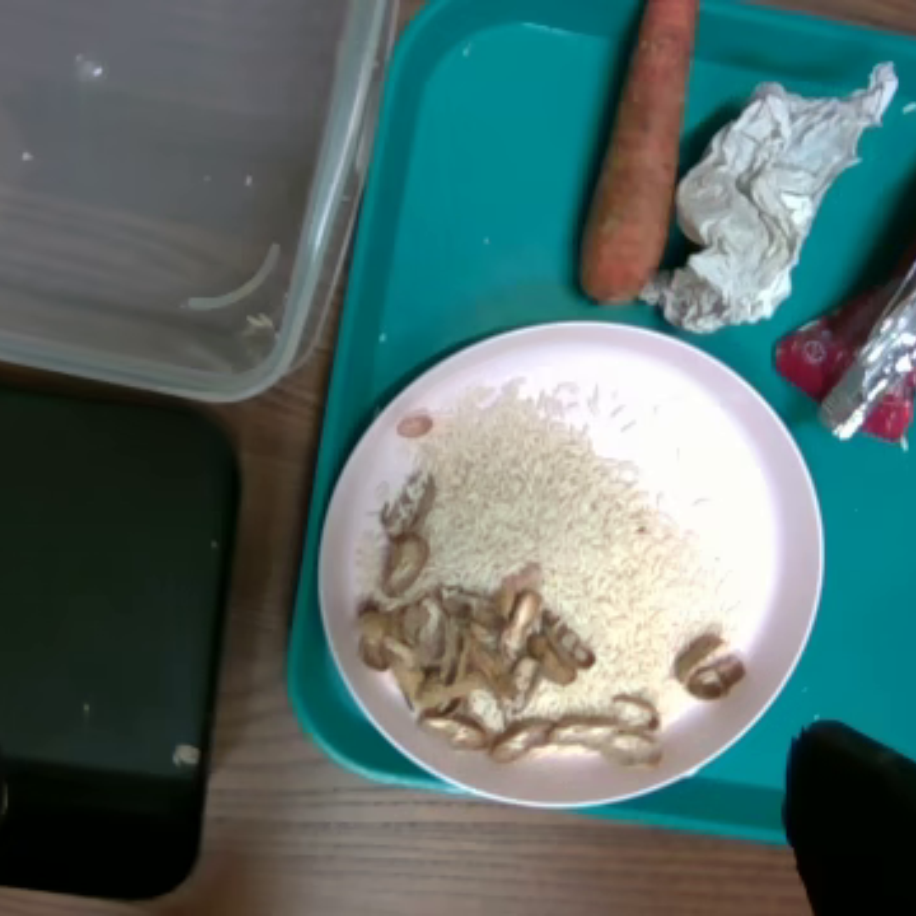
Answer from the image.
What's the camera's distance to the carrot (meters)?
around 0.274 m
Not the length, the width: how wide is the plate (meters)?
around 0.187 m
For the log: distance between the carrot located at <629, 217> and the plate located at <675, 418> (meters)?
around 0.077 m
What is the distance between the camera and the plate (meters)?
around 0.307 m
